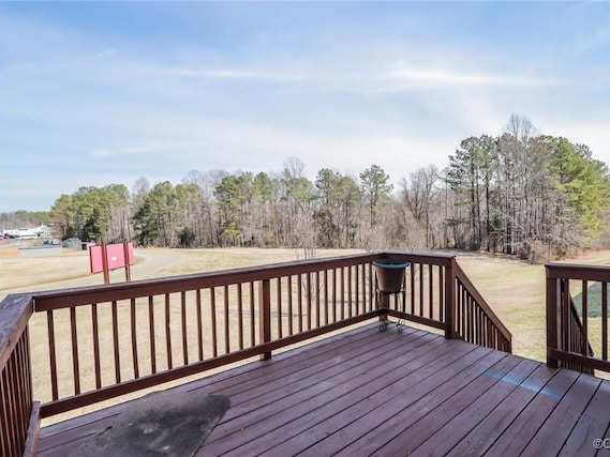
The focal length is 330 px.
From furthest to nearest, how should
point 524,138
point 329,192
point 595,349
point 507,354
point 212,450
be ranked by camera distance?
1. point 329,192
2. point 524,138
3. point 595,349
4. point 507,354
5. point 212,450

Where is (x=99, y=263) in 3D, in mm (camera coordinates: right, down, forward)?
(-7344, 1264, 12027)

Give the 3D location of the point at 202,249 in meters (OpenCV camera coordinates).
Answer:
(-9.97, 2.09, 32.37)

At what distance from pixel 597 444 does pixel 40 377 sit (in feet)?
34.5

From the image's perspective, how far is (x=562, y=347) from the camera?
279 cm

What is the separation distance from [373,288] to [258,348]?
1.83 meters

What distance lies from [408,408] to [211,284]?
5.65ft

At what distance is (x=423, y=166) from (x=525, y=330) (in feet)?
61.6

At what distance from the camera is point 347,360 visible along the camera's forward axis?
9.86 feet

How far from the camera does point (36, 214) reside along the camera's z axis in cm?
3267

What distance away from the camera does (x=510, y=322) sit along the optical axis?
10209mm

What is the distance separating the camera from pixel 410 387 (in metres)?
2.46

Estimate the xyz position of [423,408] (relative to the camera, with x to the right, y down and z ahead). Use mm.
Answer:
(807, 1215, 2179)

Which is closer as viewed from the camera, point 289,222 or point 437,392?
point 437,392

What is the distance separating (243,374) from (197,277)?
3.00 ft

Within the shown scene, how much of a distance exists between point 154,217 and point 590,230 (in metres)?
35.7

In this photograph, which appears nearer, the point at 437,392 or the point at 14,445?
the point at 14,445

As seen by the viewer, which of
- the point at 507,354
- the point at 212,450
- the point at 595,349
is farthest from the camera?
the point at 595,349

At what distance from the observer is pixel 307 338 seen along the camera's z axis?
326cm

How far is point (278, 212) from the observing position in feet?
102

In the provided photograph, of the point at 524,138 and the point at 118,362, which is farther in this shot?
the point at 524,138

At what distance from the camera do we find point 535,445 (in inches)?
69.0

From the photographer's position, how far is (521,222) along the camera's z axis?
21364 millimetres
